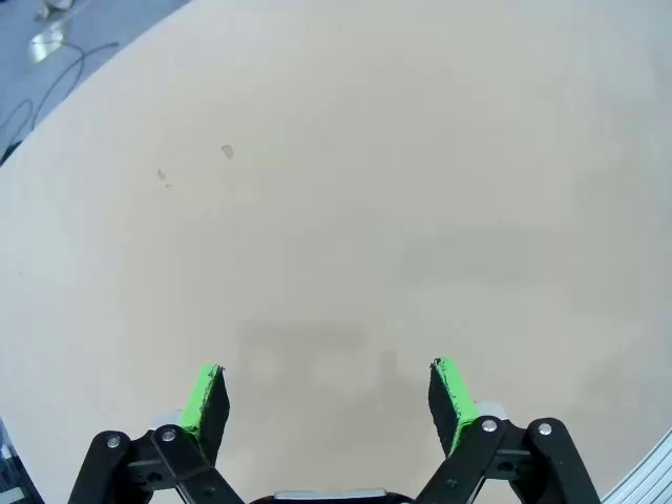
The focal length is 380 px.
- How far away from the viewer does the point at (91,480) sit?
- About 69 mm
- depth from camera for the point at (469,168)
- About 259 mm
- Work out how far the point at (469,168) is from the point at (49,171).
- About 388 mm
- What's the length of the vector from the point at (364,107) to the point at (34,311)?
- About 350 mm
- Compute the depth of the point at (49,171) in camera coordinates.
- About 289 mm
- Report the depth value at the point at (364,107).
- About 270 mm
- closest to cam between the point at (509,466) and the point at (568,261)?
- The point at (509,466)
